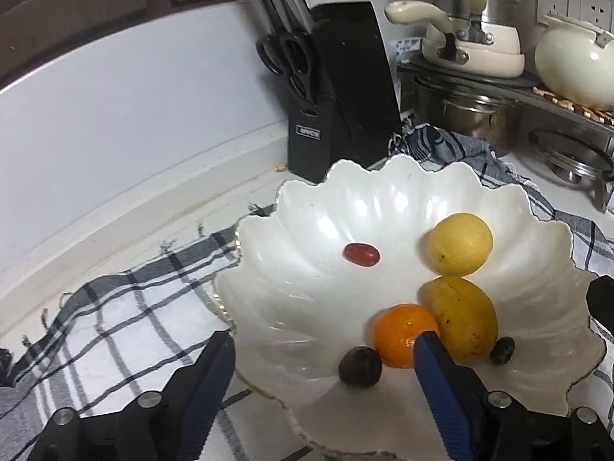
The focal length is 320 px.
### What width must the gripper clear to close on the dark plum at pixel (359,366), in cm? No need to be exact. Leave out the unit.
3

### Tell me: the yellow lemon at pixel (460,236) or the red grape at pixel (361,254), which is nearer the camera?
yellow lemon

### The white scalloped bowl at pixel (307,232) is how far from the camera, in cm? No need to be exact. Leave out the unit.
30

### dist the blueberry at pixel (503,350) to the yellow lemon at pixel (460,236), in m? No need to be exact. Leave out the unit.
0.10

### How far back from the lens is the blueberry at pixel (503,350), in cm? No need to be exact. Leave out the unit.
20

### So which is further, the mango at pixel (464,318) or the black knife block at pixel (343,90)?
black knife block

